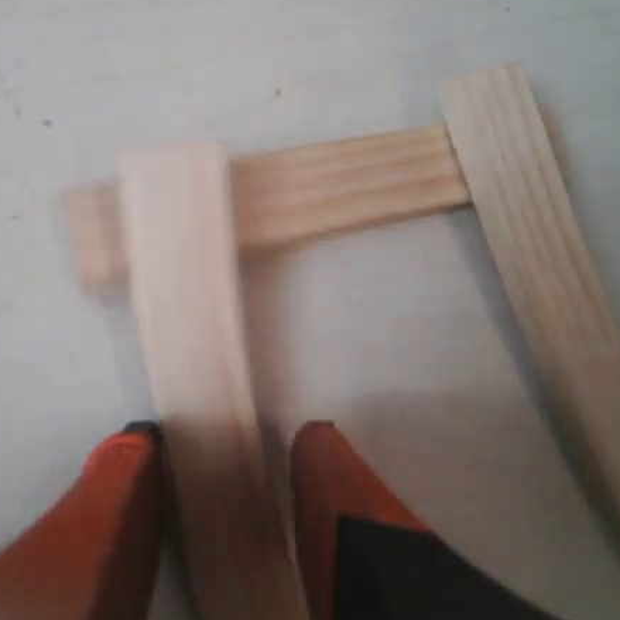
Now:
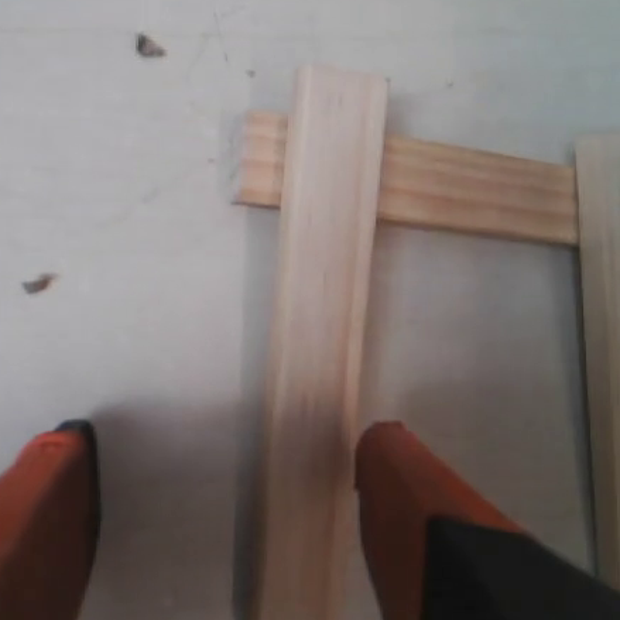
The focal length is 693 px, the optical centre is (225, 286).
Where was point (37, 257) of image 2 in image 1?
out of view
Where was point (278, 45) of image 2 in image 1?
[75, 89]
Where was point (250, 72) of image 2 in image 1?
[46, 122]
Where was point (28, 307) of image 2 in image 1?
out of view
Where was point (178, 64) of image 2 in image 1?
out of view
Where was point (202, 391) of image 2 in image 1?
[36, 462]
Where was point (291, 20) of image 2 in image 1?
[86, 62]
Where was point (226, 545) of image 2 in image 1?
out of view
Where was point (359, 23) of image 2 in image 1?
[165, 50]
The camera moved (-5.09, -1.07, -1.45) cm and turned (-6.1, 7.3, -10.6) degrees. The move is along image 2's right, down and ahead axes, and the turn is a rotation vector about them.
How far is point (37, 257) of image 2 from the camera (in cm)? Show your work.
Match in image 1: out of view, so can't triangulate
Estimated depth ~ 13.0 cm
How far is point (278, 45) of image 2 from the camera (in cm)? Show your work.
Match in image 1: (75, 89)
Lens distortion: small
With the camera's turn undone = (75, 89) rotated by (6.1, -7.3, 10.6) degrees = (21, -37)
Shift in x = 21 - 278 = -257 px
Pixels from centre = 21 - 225 = -204 px
Depth = (focal length * move right - pixels from centre * move ahead) / shift = (693 * (-5.09) - (-204) * (-1.45)) / (-257) = (-3527.37 - 295.8) / (-257) = -3823.17 / (-257) = 14.9 cm
